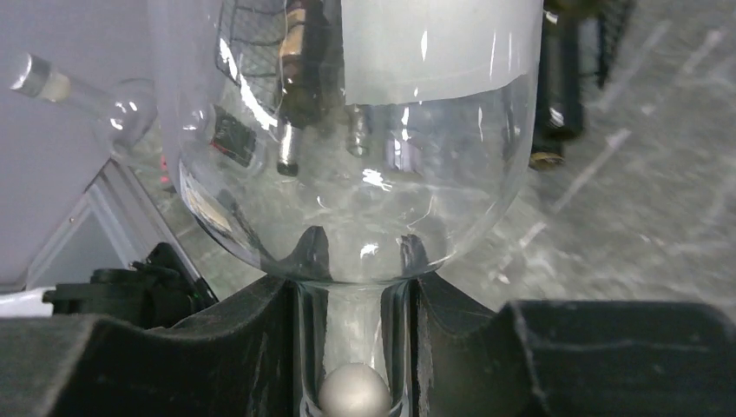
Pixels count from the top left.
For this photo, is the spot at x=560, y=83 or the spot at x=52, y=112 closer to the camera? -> the spot at x=560, y=83
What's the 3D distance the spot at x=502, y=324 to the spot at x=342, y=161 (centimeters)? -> ~6.4cm
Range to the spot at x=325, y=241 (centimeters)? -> ~9.4cm
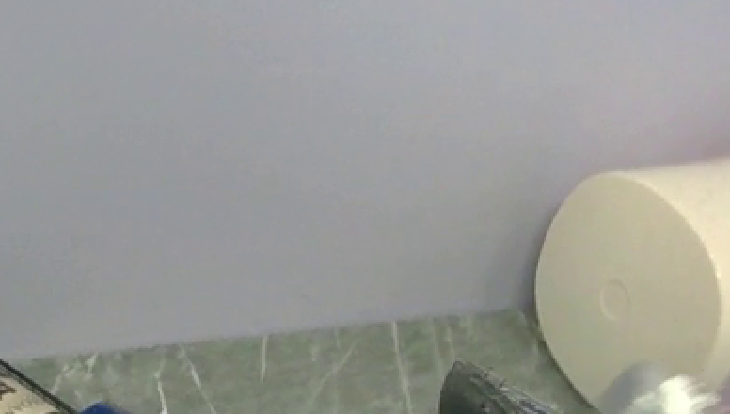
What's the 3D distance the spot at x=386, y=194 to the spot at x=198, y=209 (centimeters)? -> ~18.8cm
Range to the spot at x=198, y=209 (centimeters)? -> ~73.9cm
